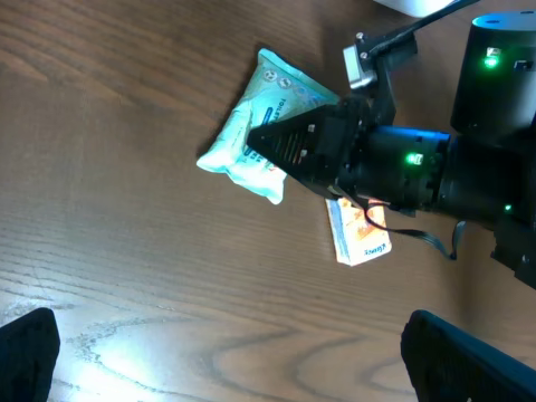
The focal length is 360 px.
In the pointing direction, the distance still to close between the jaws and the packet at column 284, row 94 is 26.9 cm.
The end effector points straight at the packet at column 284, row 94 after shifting 5.1 cm right and 1.5 cm up.
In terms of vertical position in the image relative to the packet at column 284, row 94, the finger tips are further down.
